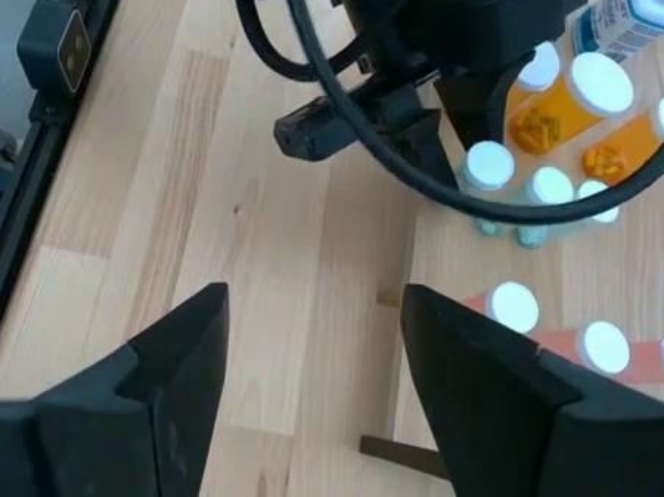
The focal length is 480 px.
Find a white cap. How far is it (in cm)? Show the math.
Pixel: (599, 81)
Opposite edges: (574, 60), (625, 111)
Span in the image = √((625 - 574)² + (111 - 60)²) = 72 px
True span ≈ 4.5 cm
Distance from the camera = focal length × true span / span in the image = 480 × 4.5 / 72 = 30.0 cm
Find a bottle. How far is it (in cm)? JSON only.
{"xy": [632, 16], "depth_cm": 35.8}
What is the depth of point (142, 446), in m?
0.055
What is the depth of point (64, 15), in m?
0.307
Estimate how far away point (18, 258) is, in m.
0.310
